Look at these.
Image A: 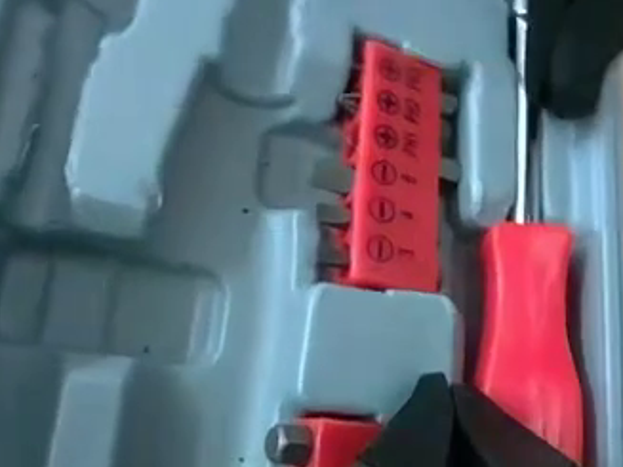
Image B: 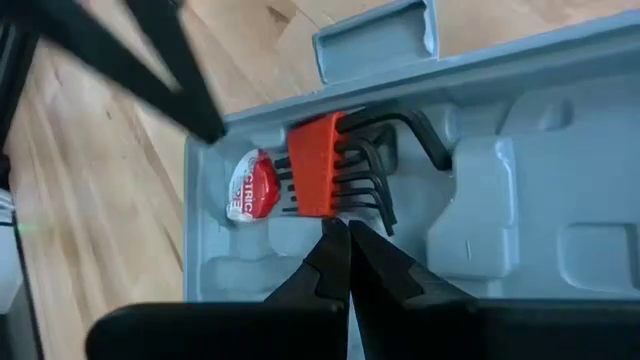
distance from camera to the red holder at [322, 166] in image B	112 mm
